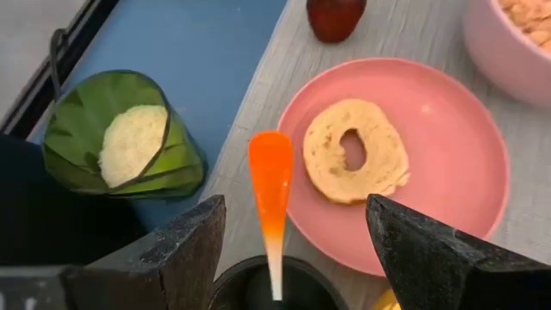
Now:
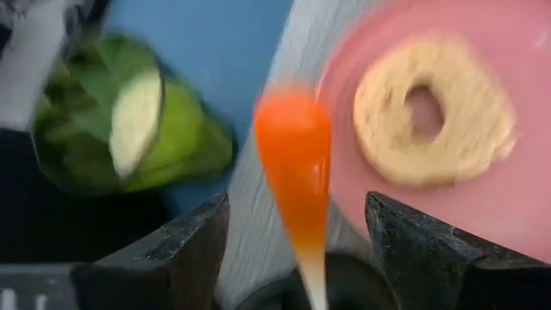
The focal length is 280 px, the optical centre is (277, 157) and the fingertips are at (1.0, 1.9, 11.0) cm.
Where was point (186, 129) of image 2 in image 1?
[177, 147]
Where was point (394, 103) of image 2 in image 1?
[333, 143]
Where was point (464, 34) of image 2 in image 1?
[380, 98]
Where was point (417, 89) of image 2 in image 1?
[349, 133]
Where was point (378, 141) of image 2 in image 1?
[320, 171]
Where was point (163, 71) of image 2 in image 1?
[164, 99]
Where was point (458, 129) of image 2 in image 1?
[375, 164]
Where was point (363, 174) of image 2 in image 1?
[309, 195]
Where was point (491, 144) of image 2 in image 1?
[396, 175]
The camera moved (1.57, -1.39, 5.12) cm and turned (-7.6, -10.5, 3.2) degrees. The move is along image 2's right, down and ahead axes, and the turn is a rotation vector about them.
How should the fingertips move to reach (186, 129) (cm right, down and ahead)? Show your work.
Same point in image 1: (177, 147)
Lens distortion: small
With the camera's turn undone = (177, 147) rotated by (7.6, 10.5, -3.2) degrees = (230, 115)
Disparity in x = 230 - 186 = 44 px
Pixels from centre = 230 - 277 = -47 px
Depth = (focal length * move right - pixels from centre * move ahead) / disparity = (280 * 1.57 - (-47) * 5.12) / 44 = (439.6 - (-240.64)) / 44 = 680.24 / 44 = 15.5 cm
Right of the camera = (x - centre x) * depth / focal length = (186 - 277) * 15.5 / 280 = -5.0 cm
Down from the camera = (y - centre y) * depth / focal length = (129 - 157) * 15.5 / 280 = -1.6 cm
From the fingertips = (right, down, depth) - fingertips = (-5.0, -1.6, 15.5) - (1.0, 1.9, 11.0) = (-6.0, -3.5, 4.5) cm
Between the fingers? no
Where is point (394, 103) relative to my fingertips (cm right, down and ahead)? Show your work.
Same point in image 1: (333, 143)
Lens distortion: small
With the camera's turn undone = (333, 143) rotated by (7.6, 10.5, -3.2) degrees = (389, 98)
Disparity in x = 389 - 394 = -5 px, too small to triangulate
Depth by eye ≈ 18.5 cm
Right of the camera = (x - centre x) * depth / focal length = (394 - 277) * 18.5 / 280 = 7.7 cm
Down from the camera = (y - centre y) * depth / focal length = (103 - 157) * 18.5 / 280 = -3.6 cm
From the fingertips = (right, down, depth) - fingertips = (7.7, -3.6, 18.5) - (1.0, 1.9, 11.0) = (6.7, -5.5, 7.5) cm
Between the fingers? no
